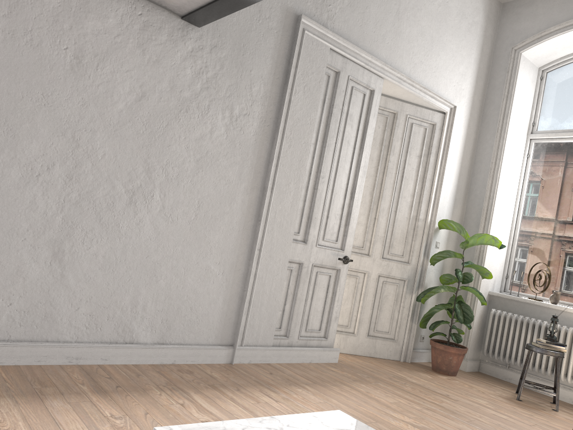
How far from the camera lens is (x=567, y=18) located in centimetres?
545

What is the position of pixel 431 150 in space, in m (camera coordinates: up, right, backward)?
(0.76, 1.62, -5.54)

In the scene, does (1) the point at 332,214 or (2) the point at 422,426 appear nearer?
(2) the point at 422,426

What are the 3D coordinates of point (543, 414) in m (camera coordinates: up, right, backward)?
(-1.71, 2.25, -4.34)

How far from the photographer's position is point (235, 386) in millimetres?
3428

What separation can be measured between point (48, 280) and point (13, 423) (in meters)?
1.04

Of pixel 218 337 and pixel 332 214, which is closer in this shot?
pixel 218 337

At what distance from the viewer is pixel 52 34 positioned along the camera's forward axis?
3.00 m

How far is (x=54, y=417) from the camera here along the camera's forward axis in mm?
2399

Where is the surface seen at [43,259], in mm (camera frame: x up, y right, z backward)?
(-250, -1506, -3081)

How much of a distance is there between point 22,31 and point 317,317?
10.7 feet

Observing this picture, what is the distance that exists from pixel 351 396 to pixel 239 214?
1.64 meters

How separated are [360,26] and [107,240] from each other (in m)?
3.00

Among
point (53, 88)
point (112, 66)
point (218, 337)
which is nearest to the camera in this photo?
point (53, 88)

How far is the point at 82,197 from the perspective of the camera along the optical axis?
319 cm

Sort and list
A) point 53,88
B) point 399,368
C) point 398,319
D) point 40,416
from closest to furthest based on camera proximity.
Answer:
point 40,416, point 53,88, point 399,368, point 398,319

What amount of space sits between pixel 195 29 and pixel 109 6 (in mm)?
622

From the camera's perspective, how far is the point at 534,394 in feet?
16.7

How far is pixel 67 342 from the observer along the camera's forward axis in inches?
127

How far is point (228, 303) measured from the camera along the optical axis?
3972 millimetres

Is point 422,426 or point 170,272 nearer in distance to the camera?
point 422,426

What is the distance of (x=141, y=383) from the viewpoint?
10.2 feet

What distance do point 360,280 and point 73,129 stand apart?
332 centimetres
